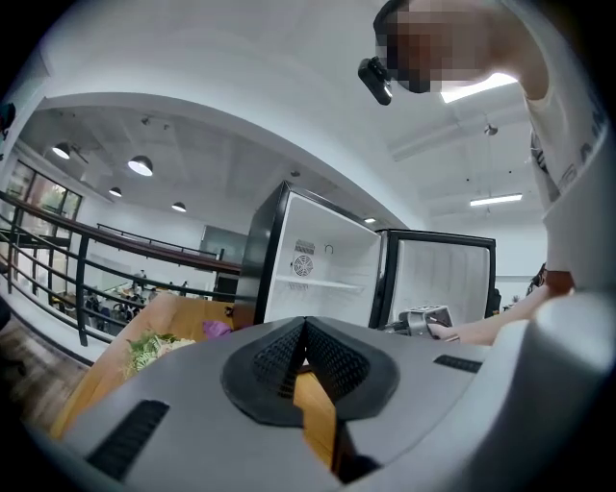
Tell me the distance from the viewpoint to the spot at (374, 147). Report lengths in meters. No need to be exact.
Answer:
2.1
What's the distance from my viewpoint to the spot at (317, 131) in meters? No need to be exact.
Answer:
1.4
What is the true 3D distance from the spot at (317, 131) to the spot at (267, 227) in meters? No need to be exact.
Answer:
1.7
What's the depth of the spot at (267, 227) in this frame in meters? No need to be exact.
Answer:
0.3
